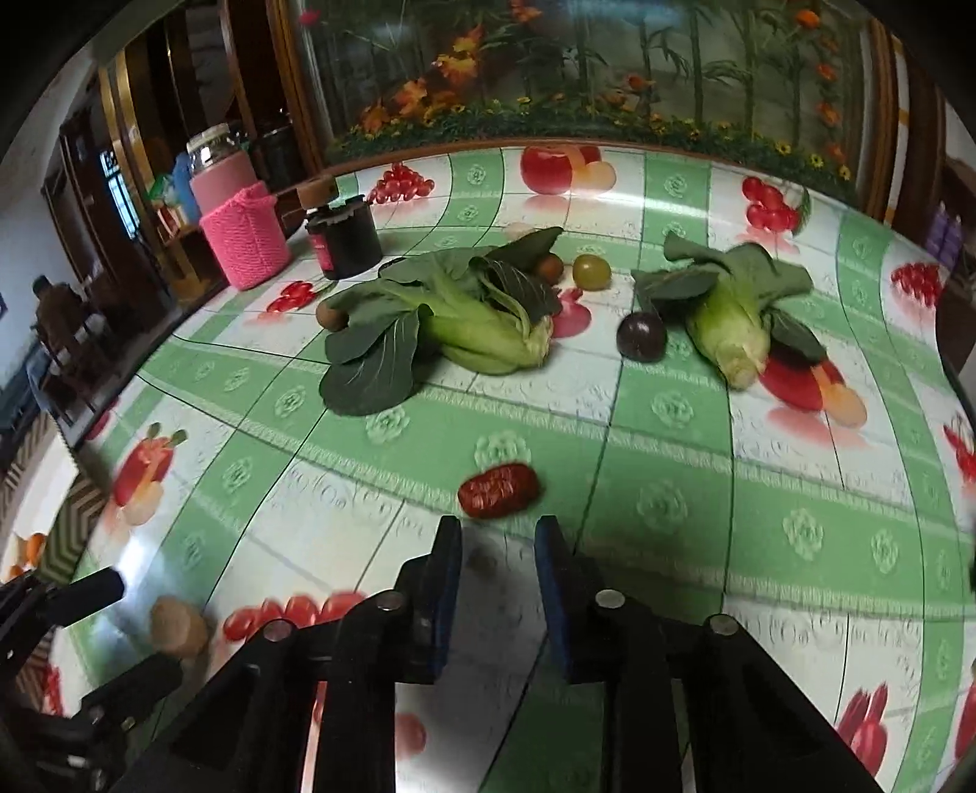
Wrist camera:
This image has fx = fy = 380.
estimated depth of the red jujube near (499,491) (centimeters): 12.9
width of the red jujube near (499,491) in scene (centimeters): 1.8
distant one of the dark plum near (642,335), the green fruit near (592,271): green fruit
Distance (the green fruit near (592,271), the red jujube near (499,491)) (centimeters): 16.3
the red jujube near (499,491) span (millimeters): 30
